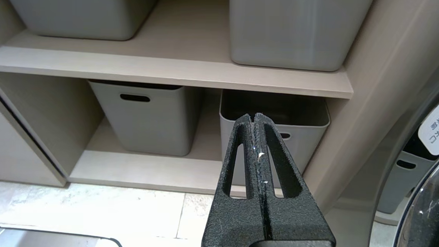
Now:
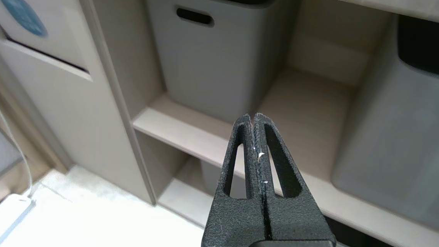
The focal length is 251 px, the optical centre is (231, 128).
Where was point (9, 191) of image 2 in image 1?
out of view
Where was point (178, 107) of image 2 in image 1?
[45, 38]
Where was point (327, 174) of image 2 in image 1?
[227, 58]
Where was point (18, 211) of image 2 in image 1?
out of view
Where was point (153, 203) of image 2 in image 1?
[65, 184]
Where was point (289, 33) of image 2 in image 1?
out of view
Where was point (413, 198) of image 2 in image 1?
[302, 40]
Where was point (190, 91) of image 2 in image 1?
[49, 7]
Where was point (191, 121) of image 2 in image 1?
[65, 47]
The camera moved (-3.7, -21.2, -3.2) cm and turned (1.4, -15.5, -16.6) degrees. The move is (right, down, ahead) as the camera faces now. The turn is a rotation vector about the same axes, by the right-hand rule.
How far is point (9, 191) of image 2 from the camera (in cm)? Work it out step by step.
Same point in image 1: out of view, so can't triangulate
Estimated depth ≈ 91.4 cm
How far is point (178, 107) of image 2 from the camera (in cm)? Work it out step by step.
Same point in image 1: (45, 38)
Lens distortion: small
With the camera's turn undone = (45, 38) rotated by (-1.4, 15.5, 16.6) degrees = (161, 22)
Parallax in y = 22 - 107 = -85 px
Pixels from centre = 22 - 128 = -106 px
Depth = (focal length × move down - pixels from centre × move ahead) / parallax = (251 × (-21.2) - (-106) × (-3.2)) / (-85) = (-5321.2 - 339.2) / (-85) = -5660.4 / (-85) = 66.6 cm
